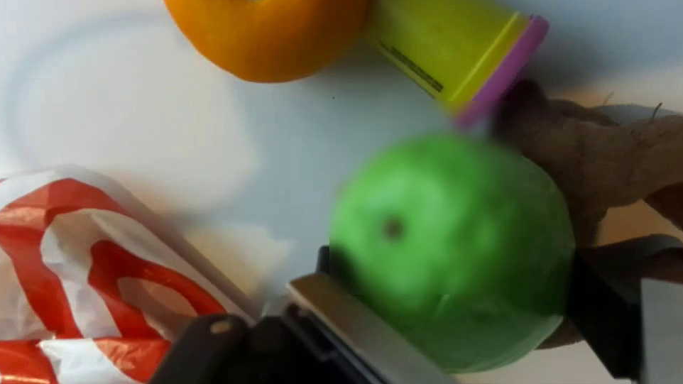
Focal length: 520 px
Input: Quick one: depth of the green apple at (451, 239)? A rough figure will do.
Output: 13 cm
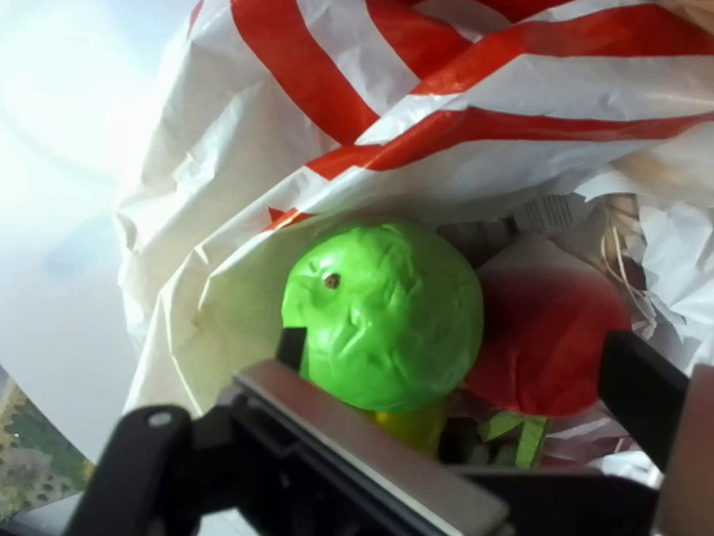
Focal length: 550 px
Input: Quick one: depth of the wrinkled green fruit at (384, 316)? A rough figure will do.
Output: 18 cm
